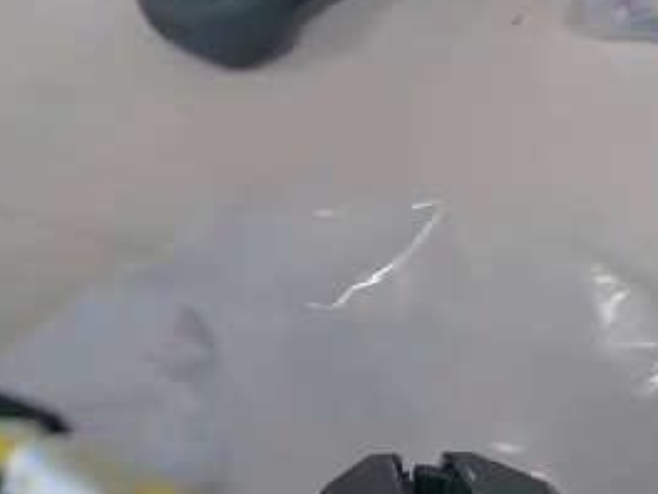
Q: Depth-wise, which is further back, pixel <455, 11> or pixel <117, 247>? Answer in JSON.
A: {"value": "pixel <455, 11>"}
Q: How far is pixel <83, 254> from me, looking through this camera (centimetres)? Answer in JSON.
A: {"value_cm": 35.6}
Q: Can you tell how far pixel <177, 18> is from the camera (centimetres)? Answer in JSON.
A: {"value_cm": 44.1}
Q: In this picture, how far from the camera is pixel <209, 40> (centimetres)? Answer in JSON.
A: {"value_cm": 43.4}
